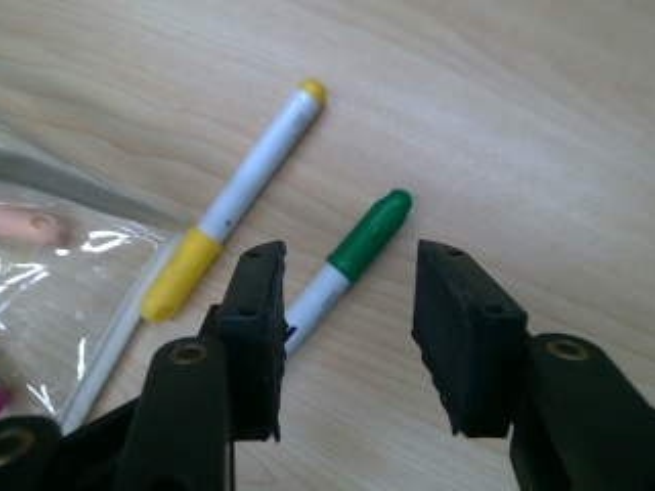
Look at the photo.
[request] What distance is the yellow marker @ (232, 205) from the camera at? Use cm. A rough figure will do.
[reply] 21 centimeters
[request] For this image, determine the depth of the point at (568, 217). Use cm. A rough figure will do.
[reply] 21 centimeters
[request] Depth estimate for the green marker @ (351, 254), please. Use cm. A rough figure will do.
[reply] 20 centimeters
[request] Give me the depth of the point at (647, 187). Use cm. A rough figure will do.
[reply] 21 centimeters
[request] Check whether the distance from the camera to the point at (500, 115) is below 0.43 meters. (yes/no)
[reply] yes
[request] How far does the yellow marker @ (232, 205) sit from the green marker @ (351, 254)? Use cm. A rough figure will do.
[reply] 6 centimeters
